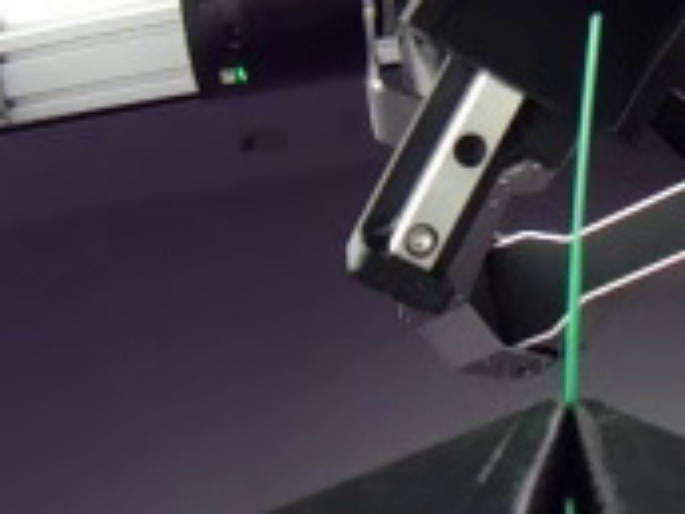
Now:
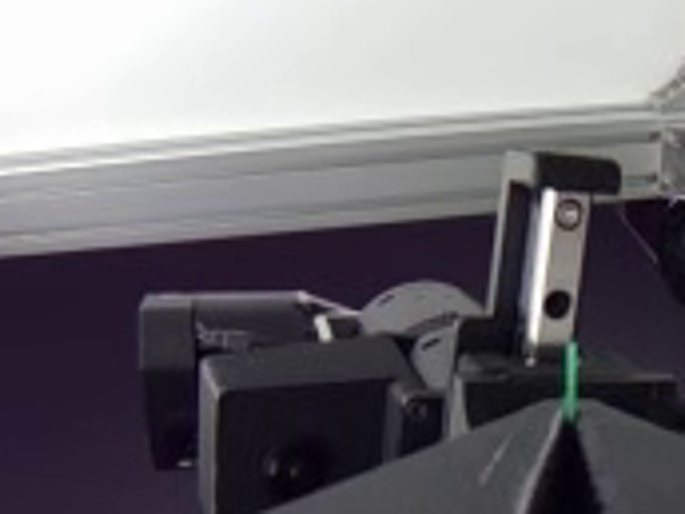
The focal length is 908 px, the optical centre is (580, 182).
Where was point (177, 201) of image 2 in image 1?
hidden
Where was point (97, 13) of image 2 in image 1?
out of view
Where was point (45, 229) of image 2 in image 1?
[113, 80]
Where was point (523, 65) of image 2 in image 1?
out of view
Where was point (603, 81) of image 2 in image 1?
out of view
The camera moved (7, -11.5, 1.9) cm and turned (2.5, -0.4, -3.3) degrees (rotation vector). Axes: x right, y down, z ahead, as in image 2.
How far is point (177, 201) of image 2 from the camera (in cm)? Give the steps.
In image 1: hidden, so can't triangulate
Depth: about 68.4 cm
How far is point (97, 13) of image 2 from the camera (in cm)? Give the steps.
In image 1: out of view, so can't triangulate
Depth: about 64.9 cm
